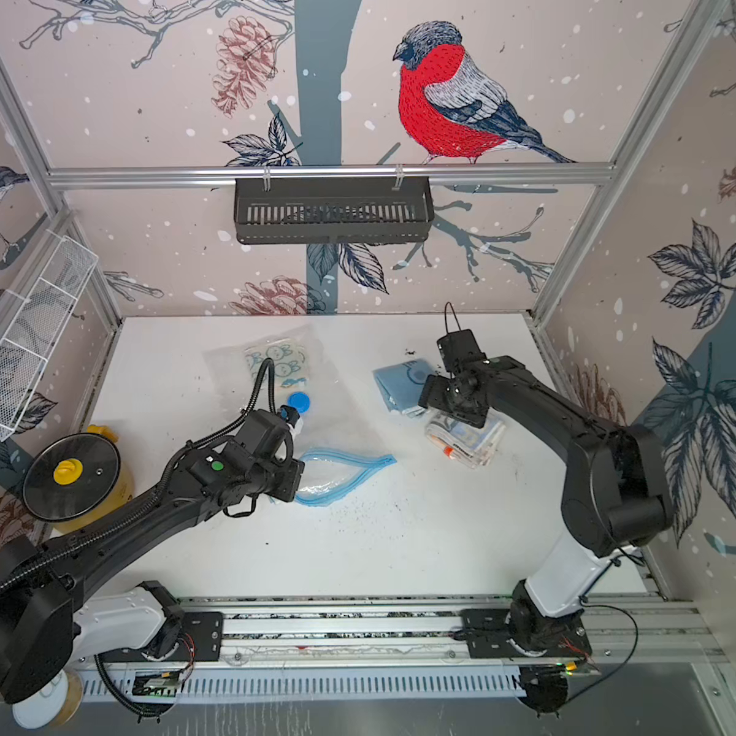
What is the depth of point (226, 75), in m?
0.829
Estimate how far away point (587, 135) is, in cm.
89.8
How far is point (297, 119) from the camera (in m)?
0.889
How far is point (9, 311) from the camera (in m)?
0.769
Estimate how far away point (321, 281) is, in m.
1.202
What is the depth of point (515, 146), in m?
0.924
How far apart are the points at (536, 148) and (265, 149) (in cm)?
56.7
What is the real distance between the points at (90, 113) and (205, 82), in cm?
23.4
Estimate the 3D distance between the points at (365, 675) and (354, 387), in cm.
56.2
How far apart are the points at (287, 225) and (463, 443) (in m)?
0.637
